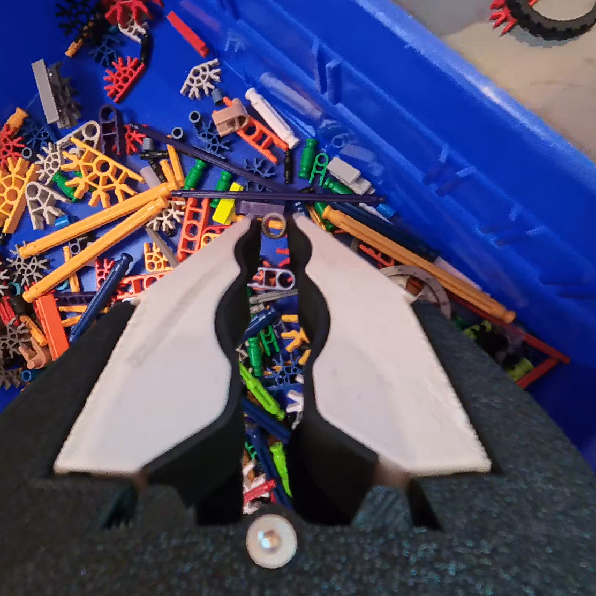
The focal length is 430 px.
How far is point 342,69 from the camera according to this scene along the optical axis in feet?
0.38

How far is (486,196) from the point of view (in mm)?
118

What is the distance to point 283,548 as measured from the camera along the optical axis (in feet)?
0.18

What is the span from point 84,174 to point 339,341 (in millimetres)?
166

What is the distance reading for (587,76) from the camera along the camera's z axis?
17.7cm

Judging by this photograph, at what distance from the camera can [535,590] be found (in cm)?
5.2

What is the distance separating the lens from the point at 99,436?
0.222 feet

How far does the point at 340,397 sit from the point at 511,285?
108 mm

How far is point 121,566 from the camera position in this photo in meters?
0.05

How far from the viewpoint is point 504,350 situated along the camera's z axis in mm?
175

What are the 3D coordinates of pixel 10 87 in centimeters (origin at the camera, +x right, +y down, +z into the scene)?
(-13.9, -10.2, 19.2)

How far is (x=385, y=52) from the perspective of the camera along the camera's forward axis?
0.320 feet

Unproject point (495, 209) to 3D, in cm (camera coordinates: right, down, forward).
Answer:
(5.4, -2.6, 12.1)

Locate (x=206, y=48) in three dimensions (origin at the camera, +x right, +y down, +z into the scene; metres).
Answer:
(-0.042, -0.113, 0.184)

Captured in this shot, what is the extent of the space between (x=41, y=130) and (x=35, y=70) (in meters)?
0.03
